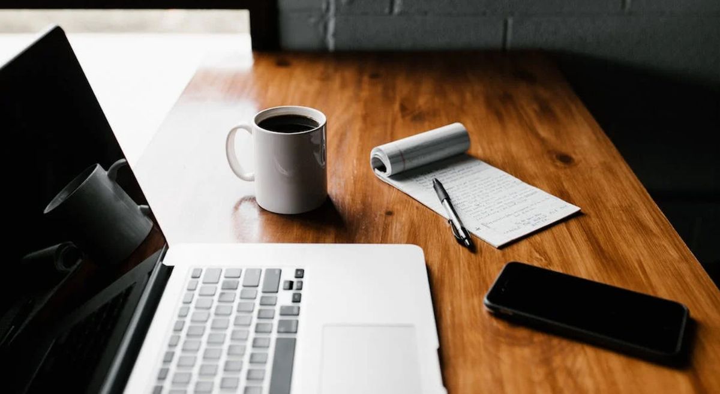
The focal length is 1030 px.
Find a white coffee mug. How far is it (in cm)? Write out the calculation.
Pixel: (284, 162)
Edges: (266, 110), (303, 210)
Apparent span = √((303 - 266)² + (210 - 110)²) = 107 px
Actual span ≈ 10.0 cm
Distance from the camera = focal length · actual span / apparent span = 1030 · 10.0 / 107 = 96.3 cm
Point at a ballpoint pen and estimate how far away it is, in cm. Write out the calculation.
Pixel: (452, 215)
Edges: (433, 177), (468, 248)
Apparent span = √((468 - 433)² + (248 - 177)²) = 79 px
Actual span ≈ 7.3 cm
Distance from the camera = focal length · actual span / apparent span = 1030 · 7.3 / 79 = 95.2 cm
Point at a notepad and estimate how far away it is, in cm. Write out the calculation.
Pixel: (467, 185)
Edges: (374, 147), (554, 222)
Apparent span = √((554 - 374)² + (222 - 147)²) = 195 px
Actual span ≈ 19.5 cm
Distance from the camera = focal length · actual span / apparent span = 1030 · 19.5 / 195 = 103.0 cm
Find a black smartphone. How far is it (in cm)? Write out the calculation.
Pixel: (590, 312)
Edges: (492, 286), (683, 336)
Apparent span = √((683 - 492)² + (336 - 286)²) = 197 px
Actual span ≈ 15.9 cm
Distance from the camera = focal length · actual span / apparent span = 1030 · 15.9 / 197 = 83.1 cm
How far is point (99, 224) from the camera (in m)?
0.83
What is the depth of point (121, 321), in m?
0.81
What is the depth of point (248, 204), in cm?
99.5
